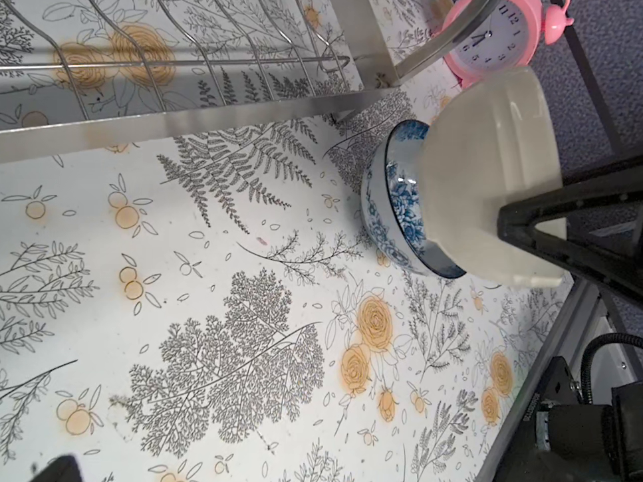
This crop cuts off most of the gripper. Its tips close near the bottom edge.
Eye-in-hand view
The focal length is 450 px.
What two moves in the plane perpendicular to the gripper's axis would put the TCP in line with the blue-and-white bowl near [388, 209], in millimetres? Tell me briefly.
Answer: You'd move 62 mm right and 44 mm down.
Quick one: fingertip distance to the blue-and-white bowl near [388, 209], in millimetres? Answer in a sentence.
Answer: Measured at the fingertips, my distance to the blue-and-white bowl near [388, 209] is 226 mm.
